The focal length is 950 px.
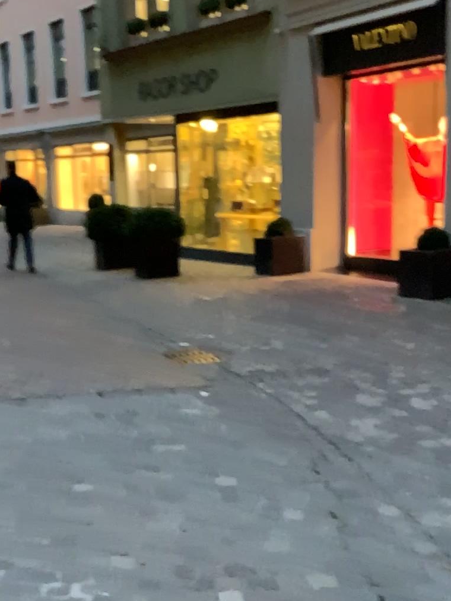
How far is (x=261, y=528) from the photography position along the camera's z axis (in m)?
3.56

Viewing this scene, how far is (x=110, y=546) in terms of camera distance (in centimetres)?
336

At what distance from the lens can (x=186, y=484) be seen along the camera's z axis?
160 inches

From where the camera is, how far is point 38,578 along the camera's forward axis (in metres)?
3.09

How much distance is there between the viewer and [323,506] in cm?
381

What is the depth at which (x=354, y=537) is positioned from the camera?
3.48 m

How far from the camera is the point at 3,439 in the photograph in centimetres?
471

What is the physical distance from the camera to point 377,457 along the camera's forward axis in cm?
446
